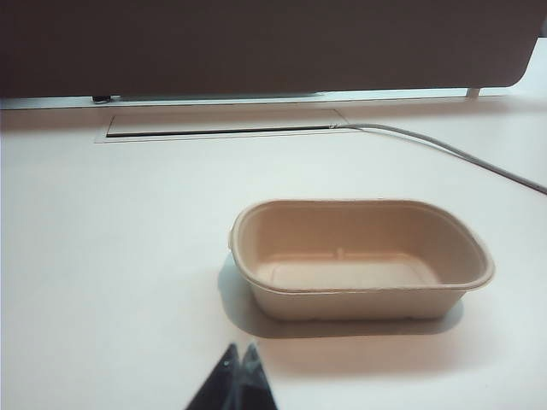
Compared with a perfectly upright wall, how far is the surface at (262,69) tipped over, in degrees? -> 6
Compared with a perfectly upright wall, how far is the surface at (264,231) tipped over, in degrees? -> 13
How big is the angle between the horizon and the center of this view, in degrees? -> 32
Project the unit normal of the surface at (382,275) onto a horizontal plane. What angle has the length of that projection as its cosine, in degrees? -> 89
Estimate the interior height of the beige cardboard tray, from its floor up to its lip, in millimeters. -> 49
